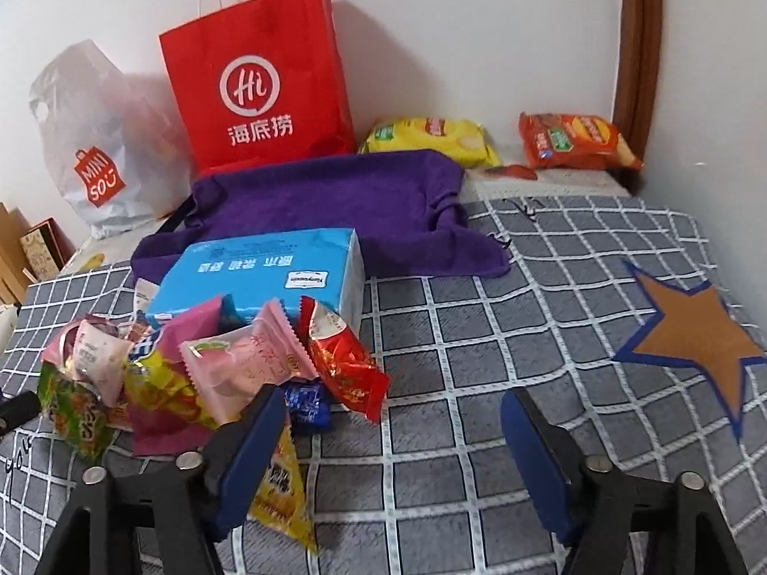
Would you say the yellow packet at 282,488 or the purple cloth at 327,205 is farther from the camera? That's the purple cloth.
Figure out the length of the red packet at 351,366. Looks like 7.8 cm.
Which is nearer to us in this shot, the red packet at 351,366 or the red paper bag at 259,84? Should be the red packet.
